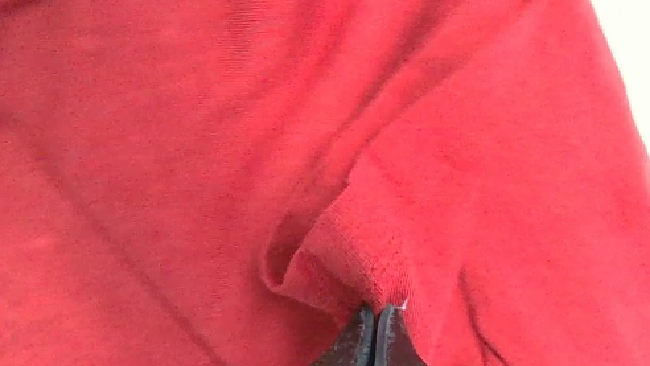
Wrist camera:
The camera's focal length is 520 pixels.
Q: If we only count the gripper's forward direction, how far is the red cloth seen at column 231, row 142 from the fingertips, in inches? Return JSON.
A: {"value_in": 1.4}
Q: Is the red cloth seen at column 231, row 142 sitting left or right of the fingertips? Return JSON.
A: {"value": "left"}
